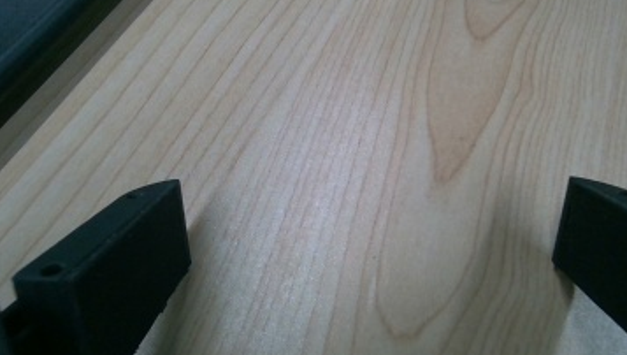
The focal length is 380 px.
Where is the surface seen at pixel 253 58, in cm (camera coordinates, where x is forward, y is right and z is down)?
(17.1, -2.7, -5.3)

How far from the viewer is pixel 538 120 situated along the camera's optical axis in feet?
0.499

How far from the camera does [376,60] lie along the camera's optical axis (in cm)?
16.9

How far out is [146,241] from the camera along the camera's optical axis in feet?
0.255

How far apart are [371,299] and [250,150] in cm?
7.2

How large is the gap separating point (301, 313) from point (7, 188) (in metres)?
0.120

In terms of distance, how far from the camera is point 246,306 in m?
0.125

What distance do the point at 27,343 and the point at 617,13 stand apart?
249mm

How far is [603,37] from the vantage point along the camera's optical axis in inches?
6.73

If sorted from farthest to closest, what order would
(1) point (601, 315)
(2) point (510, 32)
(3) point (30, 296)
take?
1. (2) point (510, 32)
2. (1) point (601, 315)
3. (3) point (30, 296)

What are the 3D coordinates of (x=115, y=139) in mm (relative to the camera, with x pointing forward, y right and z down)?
(155, -79, -15)

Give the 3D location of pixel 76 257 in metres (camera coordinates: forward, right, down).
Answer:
(0.062, -0.037, 0.013)

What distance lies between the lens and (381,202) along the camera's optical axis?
0.457 ft

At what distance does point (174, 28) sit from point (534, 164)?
6.64 inches

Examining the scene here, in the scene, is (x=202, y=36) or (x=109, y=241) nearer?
(x=109, y=241)

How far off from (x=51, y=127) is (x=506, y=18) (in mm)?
208

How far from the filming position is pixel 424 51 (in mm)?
170

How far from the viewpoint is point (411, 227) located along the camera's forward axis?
0.135 metres

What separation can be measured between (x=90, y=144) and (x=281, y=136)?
76 millimetres

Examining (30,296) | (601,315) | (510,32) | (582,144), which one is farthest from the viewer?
(510,32)

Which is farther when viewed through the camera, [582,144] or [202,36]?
[202,36]

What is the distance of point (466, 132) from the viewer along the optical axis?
15.1 cm
